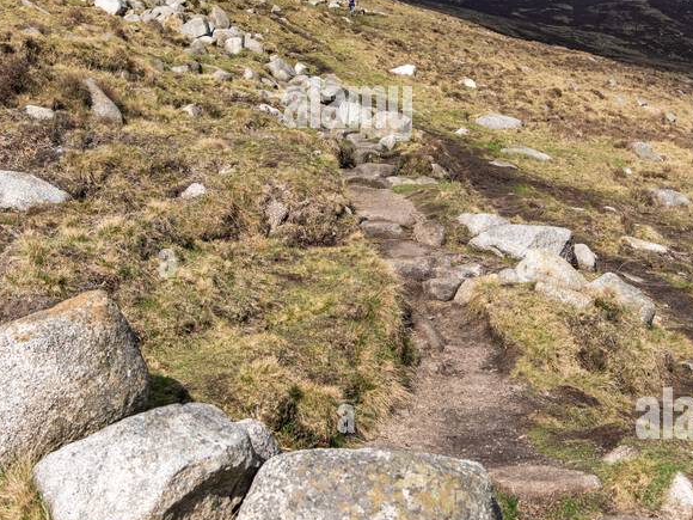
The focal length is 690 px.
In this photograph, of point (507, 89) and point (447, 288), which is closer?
point (447, 288)

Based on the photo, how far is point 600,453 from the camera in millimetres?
10527

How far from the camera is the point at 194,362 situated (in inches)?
438

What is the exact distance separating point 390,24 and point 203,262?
46.8m

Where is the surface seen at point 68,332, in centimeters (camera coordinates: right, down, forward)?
(-305, 76, 774)

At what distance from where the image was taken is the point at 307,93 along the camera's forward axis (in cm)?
2966

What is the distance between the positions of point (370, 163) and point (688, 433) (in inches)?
594

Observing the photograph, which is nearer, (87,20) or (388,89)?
(87,20)

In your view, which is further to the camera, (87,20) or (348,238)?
(87,20)

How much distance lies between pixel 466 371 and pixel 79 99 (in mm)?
15150

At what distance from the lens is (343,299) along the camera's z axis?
1402cm

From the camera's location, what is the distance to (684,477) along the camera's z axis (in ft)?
31.0

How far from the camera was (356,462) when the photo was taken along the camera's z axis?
6.90 metres

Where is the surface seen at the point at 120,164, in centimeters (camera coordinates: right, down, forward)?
(-592, -256, 1781)

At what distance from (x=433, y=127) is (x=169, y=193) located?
1732 centimetres

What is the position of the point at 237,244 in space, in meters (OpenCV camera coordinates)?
(-2.49, -0.43, 15.80)

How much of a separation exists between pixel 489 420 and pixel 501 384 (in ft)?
3.99

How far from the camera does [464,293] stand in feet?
51.0

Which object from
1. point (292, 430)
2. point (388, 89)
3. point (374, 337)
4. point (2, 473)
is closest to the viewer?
point (2, 473)

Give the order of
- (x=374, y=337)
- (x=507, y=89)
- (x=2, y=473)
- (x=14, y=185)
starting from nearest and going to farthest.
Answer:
(x=2, y=473) → (x=374, y=337) → (x=14, y=185) → (x=507, y=89)

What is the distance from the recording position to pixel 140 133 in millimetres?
20757

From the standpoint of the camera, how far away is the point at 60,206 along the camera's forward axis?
1532 cm

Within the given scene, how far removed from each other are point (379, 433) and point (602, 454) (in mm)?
3266
